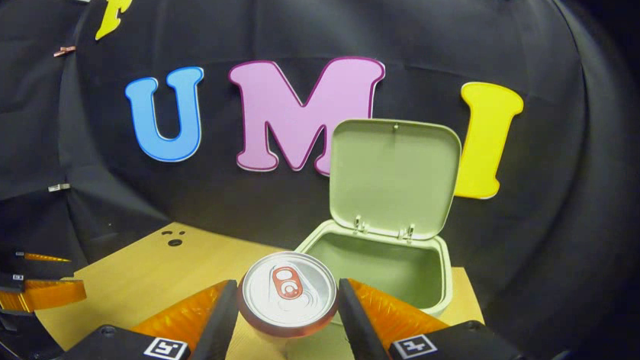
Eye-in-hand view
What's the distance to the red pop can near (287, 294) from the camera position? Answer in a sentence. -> The depth of the red pop can near (287, 294) is 0.121m.
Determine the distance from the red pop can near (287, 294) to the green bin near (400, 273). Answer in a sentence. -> The distance of the red pop can near (287, 294) from the green bin near (400, 273) is about 0.356m.
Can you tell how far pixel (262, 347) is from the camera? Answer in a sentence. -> Pixel (262, 347) appears at a camera distance of 0.372m.
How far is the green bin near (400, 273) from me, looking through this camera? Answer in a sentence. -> Looking through the camera, the green bin near (400, 273) is about 0.408m away.
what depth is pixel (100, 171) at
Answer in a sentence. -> The depth of pixel (100, 171) is 0.680m.
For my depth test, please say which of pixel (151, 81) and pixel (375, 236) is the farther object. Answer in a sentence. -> Between pixel (151, 81) and pixel (375, 236), the one lying at greater depth is pixel (151, 81).
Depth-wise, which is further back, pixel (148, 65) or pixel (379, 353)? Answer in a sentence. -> Between pixel (148, 65) and pixel (379, 353), the object deeper in the scene is pixel (148, 65).
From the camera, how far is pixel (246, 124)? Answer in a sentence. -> The distance from the camera to pixel (246, 124) comes out to 0.563m.
